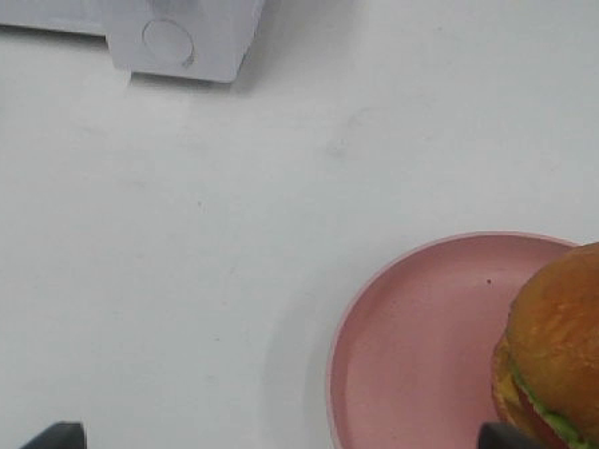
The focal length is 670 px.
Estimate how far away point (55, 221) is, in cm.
44.4
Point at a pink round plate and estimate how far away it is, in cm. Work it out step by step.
Pixel: (409, 377)
Opposite edges: (327, 384), (494, 418)
Size in pixels = √((494 − 327)² + (418 − 384)²) = 170 px
Physical size ≈ 9.2 cm
Depth = focal length × physical size ÷ size in pixels = 670 × 9.2 ÷ 170 = 36.3 cm
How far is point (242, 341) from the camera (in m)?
0.39
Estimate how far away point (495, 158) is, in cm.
46.9
